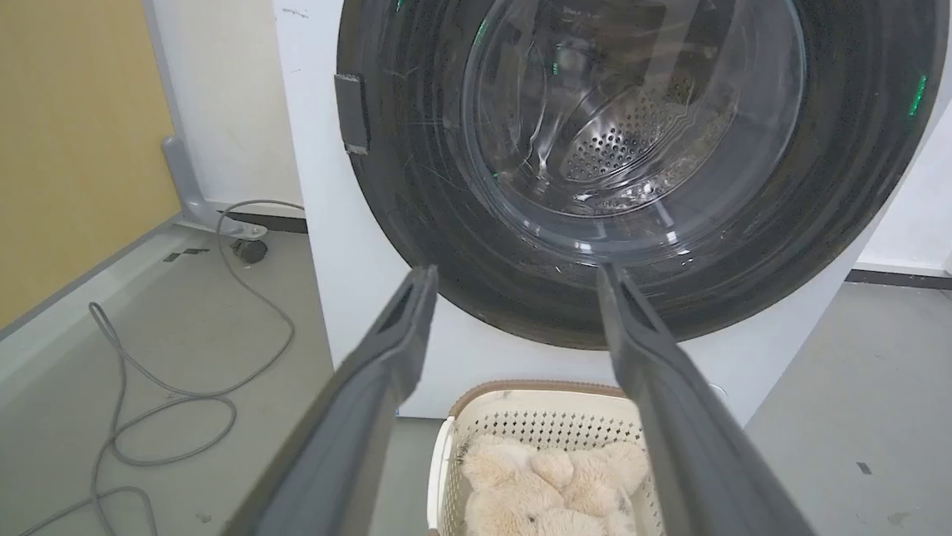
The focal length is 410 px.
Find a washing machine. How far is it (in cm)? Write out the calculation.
Pixel: (652, 119)
Endpoints: (303, 194), (890, 194)
Span in the image = 890 - 303 = 587 px
Actual span ~ 55.7 cm
Distance = focal length * actual span / span in the image = 410 * 55.7 / 587 = 38.9 cm
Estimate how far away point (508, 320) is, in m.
0.448
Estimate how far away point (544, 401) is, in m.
0.528
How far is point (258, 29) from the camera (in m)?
0.783
